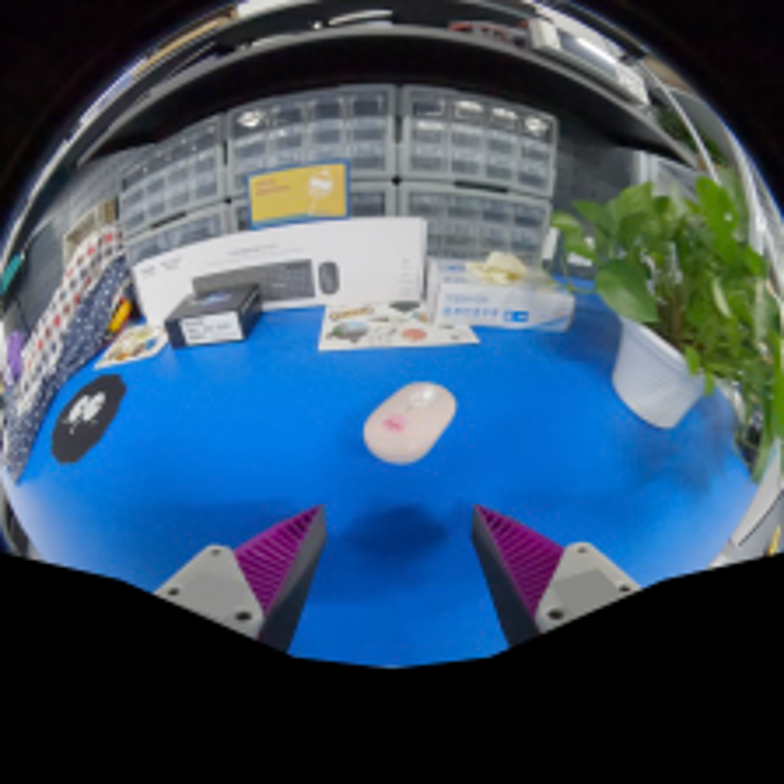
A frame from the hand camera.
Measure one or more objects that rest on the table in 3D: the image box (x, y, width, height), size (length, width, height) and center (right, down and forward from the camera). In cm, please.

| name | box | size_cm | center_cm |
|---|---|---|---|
| pink computer mouse | [364, 382, 91, 84] | [8.7, 5.1, 3.3] | [1.7, 3.0, 26.3] |

